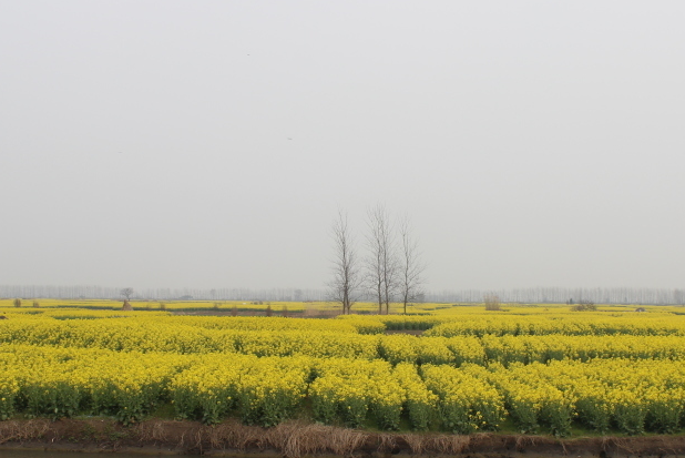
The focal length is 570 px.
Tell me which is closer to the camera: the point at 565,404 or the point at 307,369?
the point at 565,404

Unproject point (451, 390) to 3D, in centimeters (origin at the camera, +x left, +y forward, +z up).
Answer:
(-318, 1609, -472)

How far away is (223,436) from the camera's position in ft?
50.8

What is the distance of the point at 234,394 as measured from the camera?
16.3 m

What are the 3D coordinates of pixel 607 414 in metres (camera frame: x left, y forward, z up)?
(-7.32, 14.91, -5.12)

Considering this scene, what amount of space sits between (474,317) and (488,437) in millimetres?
27879

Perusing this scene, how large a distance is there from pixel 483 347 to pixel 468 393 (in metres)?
10.1

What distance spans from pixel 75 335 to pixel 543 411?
74.1ft

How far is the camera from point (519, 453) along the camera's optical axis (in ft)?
47.7

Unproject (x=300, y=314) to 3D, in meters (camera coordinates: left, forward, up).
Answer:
(3.60, 52.14, -7.92)

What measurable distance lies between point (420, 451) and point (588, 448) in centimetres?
450

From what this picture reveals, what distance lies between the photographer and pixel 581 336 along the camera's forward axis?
92.8ft

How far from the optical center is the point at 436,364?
22.0 meters

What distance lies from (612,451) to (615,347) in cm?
1095

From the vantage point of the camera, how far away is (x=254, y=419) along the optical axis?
15.8 metres

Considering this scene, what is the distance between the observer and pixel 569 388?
16247mm

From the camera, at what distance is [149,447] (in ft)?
51.5

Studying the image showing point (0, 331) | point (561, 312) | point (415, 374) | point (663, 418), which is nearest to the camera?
point (663, 418)

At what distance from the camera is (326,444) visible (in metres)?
14.9

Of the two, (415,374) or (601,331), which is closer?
(415,374)

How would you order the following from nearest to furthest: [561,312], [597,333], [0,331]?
[0,331] → [597,333] → [561,312]

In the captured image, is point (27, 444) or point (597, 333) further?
point (597, 333)

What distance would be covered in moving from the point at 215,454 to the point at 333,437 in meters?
3.18
